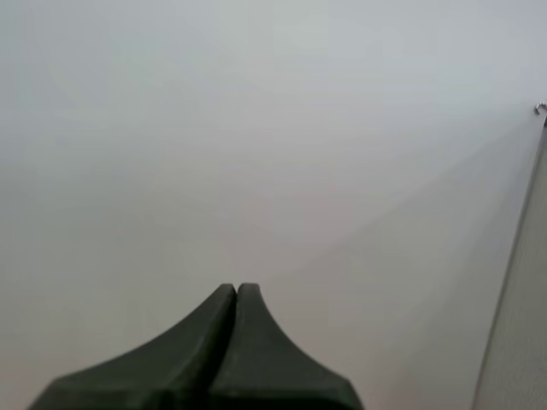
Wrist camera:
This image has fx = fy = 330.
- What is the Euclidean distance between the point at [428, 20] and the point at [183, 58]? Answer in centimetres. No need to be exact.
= 33
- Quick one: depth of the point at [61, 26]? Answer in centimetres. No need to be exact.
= 42
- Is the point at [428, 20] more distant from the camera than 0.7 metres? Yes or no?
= No.
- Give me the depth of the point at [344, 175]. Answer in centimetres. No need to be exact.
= 48
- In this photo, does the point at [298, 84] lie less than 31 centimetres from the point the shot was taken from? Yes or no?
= No.
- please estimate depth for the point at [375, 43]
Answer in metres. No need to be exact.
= 0.44
